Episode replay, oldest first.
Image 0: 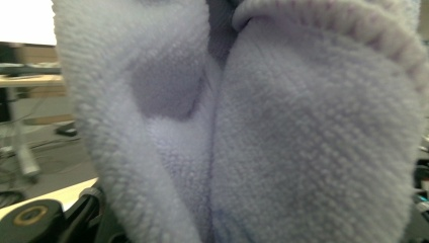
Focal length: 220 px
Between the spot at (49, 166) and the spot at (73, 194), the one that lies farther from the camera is the spot at (49, 166).
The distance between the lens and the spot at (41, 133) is 2.0 m.
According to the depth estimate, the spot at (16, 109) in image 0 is 1.5 m from the camera.
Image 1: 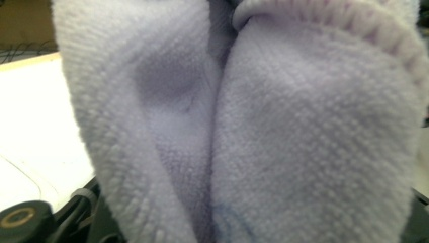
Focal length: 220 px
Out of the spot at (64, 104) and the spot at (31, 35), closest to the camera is the spot at (64, 104).
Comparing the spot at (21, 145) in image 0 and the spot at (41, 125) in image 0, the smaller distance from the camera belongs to the spot at (21, 145) in image 0.
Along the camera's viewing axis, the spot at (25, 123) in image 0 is 2.1 m out.
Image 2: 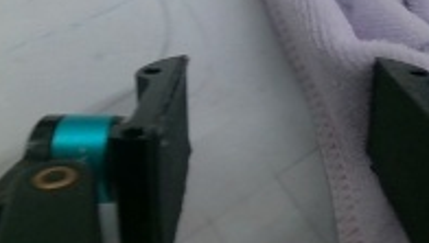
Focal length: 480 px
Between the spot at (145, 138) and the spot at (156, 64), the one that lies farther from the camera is the spot at (156, 64).
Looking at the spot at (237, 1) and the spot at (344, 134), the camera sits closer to the spot at (344, 134).
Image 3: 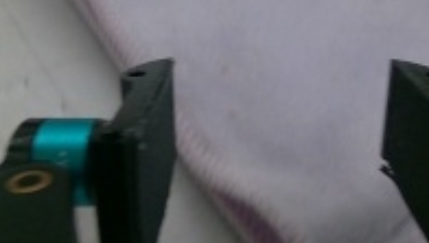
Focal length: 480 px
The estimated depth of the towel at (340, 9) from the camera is 0.2 m.
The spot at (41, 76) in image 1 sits 0.3 m from the camera.
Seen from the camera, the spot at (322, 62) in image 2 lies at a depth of 0.1 m.
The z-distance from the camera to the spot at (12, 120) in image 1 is 0.2 m.
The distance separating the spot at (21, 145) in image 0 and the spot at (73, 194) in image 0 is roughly 1.7 m.
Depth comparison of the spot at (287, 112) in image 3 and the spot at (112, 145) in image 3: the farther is the spot at (287, 112) in image 3.
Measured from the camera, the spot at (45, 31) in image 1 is 1.7 m away.
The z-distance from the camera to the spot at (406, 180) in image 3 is 0.1 m.
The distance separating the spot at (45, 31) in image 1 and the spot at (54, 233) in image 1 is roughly 2.2 m.
